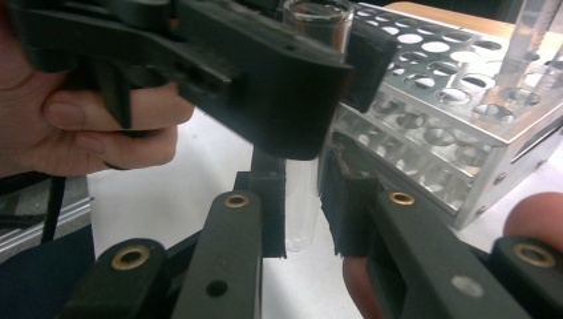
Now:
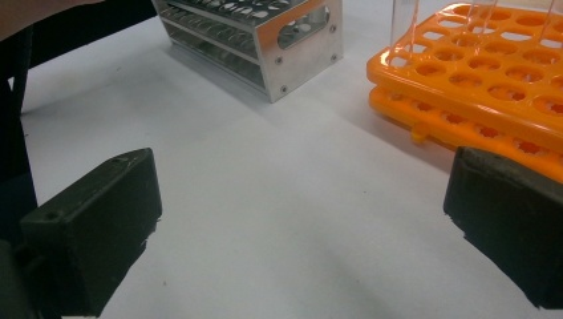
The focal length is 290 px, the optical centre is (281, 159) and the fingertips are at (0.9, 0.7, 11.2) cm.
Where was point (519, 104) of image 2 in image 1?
out of view
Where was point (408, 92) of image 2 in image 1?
out of view
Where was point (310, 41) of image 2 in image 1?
[537, 149]
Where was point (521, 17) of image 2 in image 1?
out of view
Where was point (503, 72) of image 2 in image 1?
out of view
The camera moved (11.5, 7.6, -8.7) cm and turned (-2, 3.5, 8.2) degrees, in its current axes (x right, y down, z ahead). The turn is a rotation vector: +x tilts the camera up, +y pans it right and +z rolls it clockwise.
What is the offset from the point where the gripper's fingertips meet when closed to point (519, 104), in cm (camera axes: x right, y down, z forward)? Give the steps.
Same point in image 1: out of view, so can't triangulate
Depth by eye ≈ 15.3 cm
Right of the camera ≈ 12.8 cm
Down from the camera ≈ -2.9 cm
From the fingertips = (right, down, depth) − fingertips = (12.8, -2.9, 15.3) − (0.9, 0.7, 11.2) = (11.9, -3.6, 4.1) cm
Would closing now pinch that exact spot? no
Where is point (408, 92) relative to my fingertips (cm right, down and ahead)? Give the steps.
Same point in image 1: out of view, so can't triangulate
Depth by eye ≈ 19.2 cm
Right of the camera = (x − centre x) × depth ÷ focal length = (408 − 281) × 19.2 ÷ 290 = 8.4 cm
Down from the camera = (y − centre y) × depth ÷ focal length = (92 − 159) × 19.2 ÷ 290 = -4.4 cm
From the fingertips = (right, down, depth) − fingertips = (8.4, -4.4, 19.2) − (0.9, 0.7, 11.2) = (7.5, -5.1, 8.0) cm
Would closing now pinch that exact spot? no
